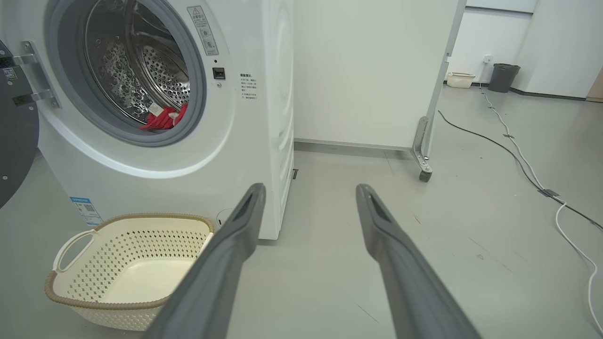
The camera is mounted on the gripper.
Q: Compute the depth of the point at (247, 68) in camera coordinates. Answer in a sentence.
A: In this image, the depth of the point at (247, 68) is roughly 39.6 centimetres.
Q: Compute the depth of the point at (208, 99) in camera coordinates. Answer in a sentence.
A: In this image, the depth of the point at (208, 99) is roughly 44.8 centimetres.
Q: Compute the depth of the point at (305, 74) in camera coordinates. Answer in a sentence.
A: In this image, the depth of the point at (305, 74) is roughly 93.3 centimetres.
Q: Compute the depth of the point at (221, 71) in camera coordinates. Answer in a sentence.
A: In this image, the depth of the point at (221, 71) is roughly 41.8 centimetres.
